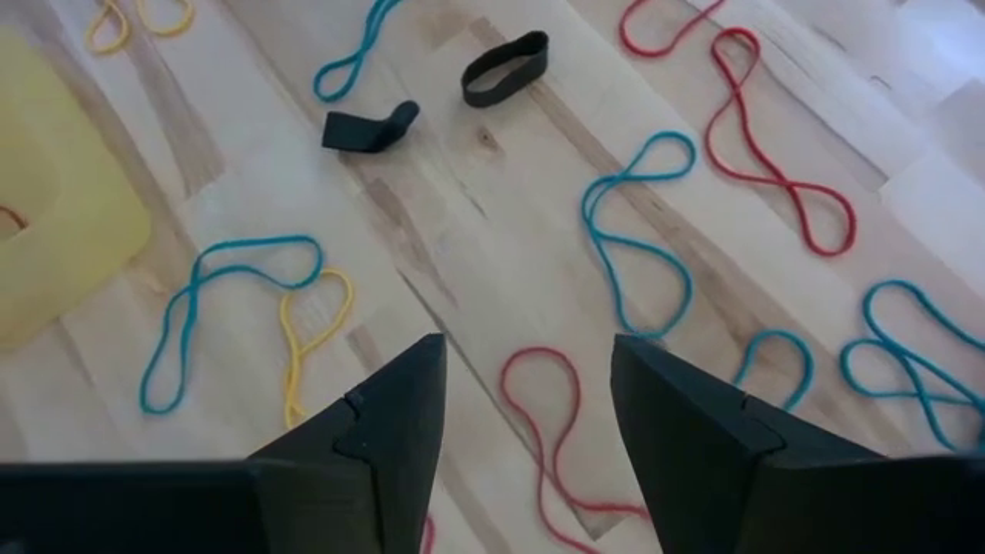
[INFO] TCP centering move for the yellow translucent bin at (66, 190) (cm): left: 22.9, then up: 0.8
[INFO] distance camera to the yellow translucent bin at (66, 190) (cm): 25.5
